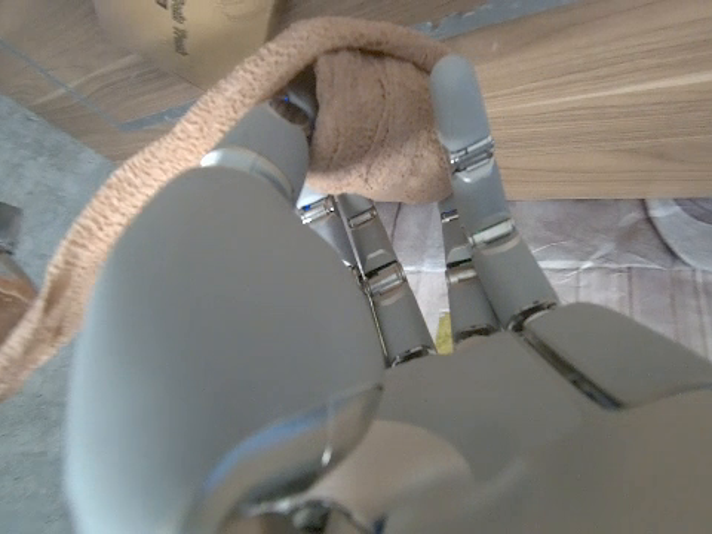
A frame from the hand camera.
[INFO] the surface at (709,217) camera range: 359 mm
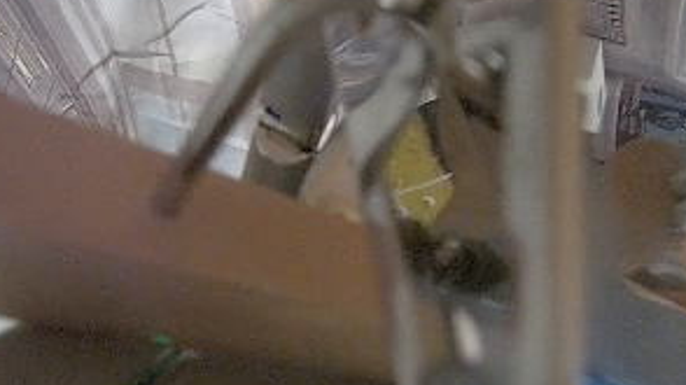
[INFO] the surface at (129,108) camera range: 731 mm
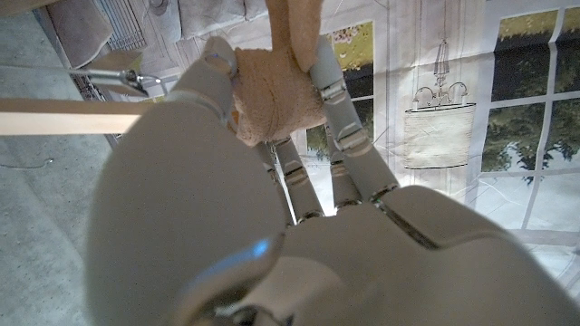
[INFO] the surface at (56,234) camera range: 677 mm
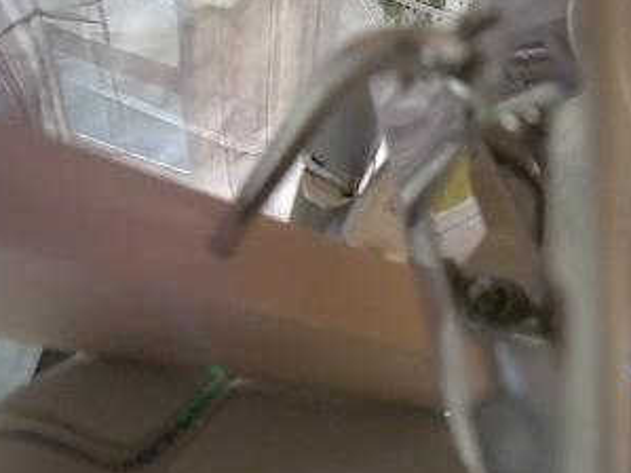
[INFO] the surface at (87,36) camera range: 678 mm
